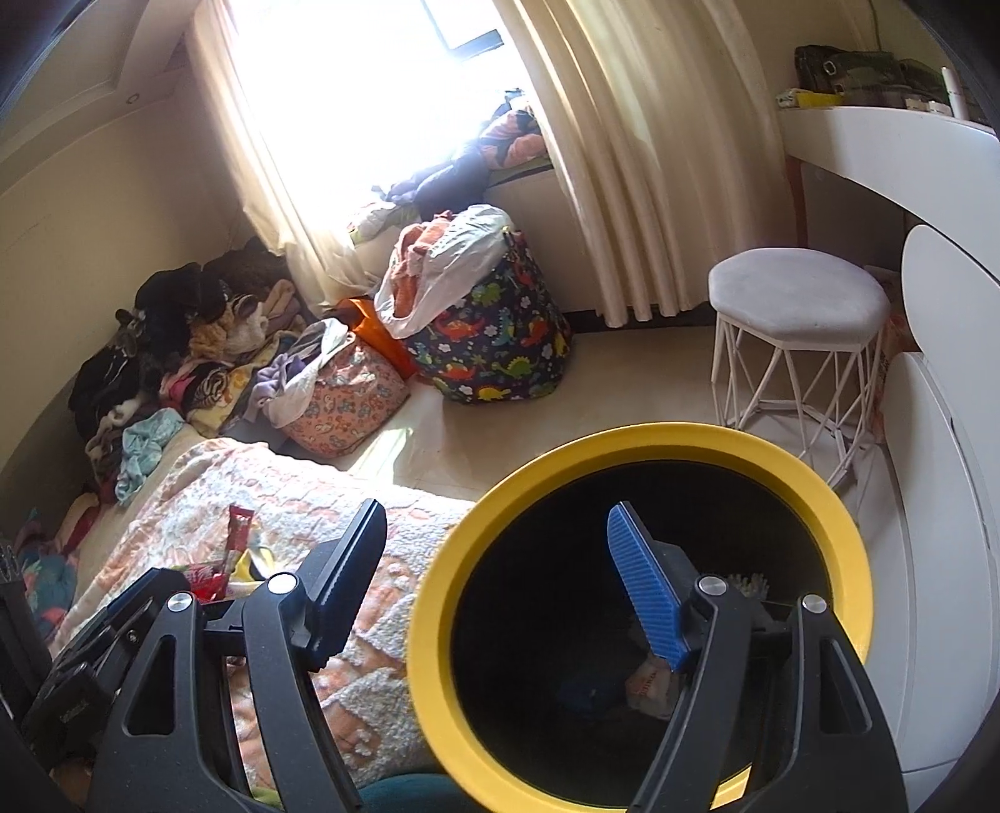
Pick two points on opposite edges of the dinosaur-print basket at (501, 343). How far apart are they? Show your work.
True size ≈ 48.4 cm
Opposite edges: (448, 397), (547, 291)
Apparent size = √((547 − 448)² + (397 − 291)²) = 145 px
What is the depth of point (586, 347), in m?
1.330
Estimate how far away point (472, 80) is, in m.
1.080
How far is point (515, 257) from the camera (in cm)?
105.8
